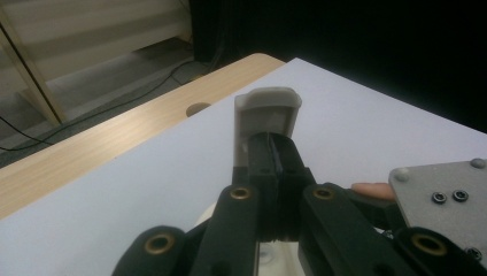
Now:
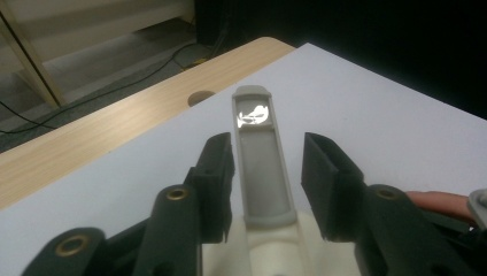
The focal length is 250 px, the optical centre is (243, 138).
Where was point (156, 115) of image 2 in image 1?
[156, 126]
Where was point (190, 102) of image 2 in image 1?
[188, 113]
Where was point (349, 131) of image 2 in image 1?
[334, 136]
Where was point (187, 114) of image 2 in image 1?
[186, 123]
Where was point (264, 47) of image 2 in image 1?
[257, 63]
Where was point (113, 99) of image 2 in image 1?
[113, 115]
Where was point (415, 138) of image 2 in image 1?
[394, 141]
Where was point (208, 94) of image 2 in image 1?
[204, 106]
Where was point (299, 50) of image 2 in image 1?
[288, 64]
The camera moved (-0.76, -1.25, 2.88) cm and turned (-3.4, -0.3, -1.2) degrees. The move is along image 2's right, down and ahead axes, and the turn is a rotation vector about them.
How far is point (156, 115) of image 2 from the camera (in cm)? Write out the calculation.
In image 1: (156, 126)
Lens distortion: small
Without the rotation = (156, 126) rotated by (3.4, 0.3, 1.2) degrees = (157, 109)
Disparity in y = 109 − 115 = -6 px, too small to triangulate
Estimated depth ≈ 35.5 cm
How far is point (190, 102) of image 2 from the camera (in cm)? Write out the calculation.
In image 1: (188, 113)
Lens distortion: small
Without the rotation = (188, 113) rotated by (3.4, 0.3, 1.2) degrees = (190, 97)
Disparity in y = 97 − 102 = -5 px, too small to triangulate
Estimated depth ≈ 37.6 cm
